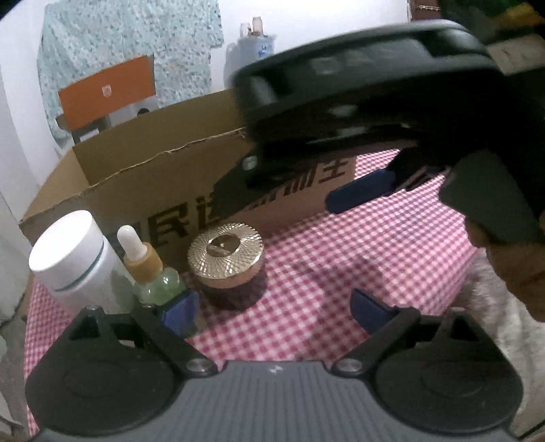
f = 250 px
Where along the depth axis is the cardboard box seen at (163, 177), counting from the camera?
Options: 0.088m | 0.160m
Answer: 0.160m
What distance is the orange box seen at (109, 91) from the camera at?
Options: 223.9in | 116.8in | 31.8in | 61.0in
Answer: 31.8in
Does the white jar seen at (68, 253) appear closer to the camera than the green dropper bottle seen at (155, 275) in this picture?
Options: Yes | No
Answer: Yes
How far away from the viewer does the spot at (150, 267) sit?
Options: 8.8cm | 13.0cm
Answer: 13.0cm
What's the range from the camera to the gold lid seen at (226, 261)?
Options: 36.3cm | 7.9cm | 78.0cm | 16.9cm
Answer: 16.9cm
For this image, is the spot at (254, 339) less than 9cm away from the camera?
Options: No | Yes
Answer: No
